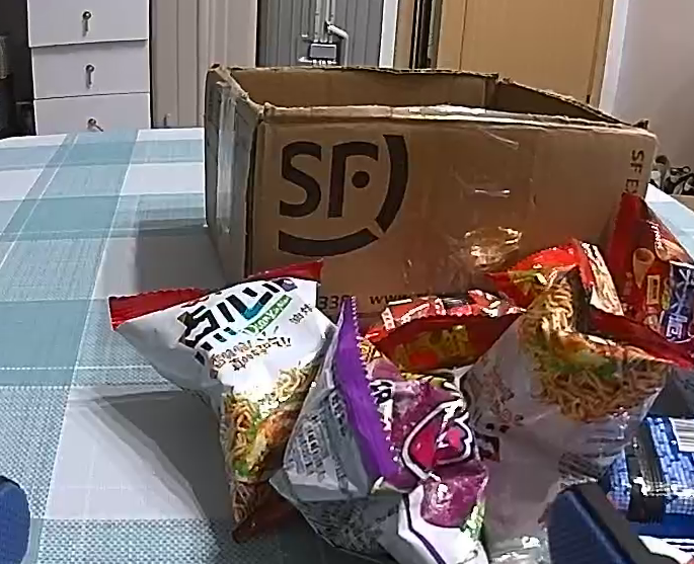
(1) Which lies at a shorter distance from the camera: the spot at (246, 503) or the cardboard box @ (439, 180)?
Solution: the spot at (246, 503)
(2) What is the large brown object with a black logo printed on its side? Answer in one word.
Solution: Box
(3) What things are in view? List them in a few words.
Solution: Cardboard box, snack packets, checked tablecloth, white drawers
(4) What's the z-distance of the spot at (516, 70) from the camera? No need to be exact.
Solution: ~2366 mm
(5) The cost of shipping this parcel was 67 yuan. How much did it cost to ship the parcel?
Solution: 67 yuan
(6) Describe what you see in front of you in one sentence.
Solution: Several colourful snack packets lie in front of an open cardboard box on a table with a blue and white checked cloth, with white drawers in the background.
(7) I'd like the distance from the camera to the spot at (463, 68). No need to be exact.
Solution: ~2264 mm
